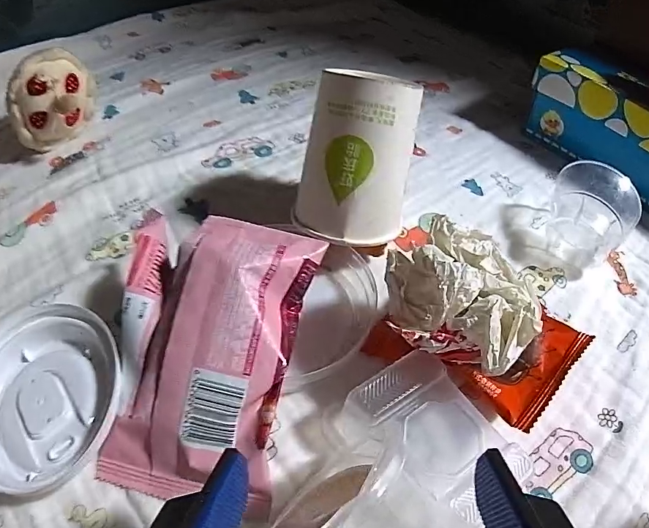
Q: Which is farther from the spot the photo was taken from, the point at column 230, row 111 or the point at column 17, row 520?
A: The point at column 230, row 111.
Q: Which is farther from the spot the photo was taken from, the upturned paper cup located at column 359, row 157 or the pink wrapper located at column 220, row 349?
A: The upturned paper cup.
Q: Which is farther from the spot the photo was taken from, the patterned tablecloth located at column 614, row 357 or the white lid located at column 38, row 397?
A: The patterned tablecloth.
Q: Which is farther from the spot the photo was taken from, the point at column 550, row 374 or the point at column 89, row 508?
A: The point at column 550, row 374.
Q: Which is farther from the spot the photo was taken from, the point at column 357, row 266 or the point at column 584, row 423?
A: The point at column 357, row 266.
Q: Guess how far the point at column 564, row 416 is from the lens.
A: ~7.5 inches.
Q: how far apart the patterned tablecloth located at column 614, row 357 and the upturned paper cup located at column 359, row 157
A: ~7.1 inches.
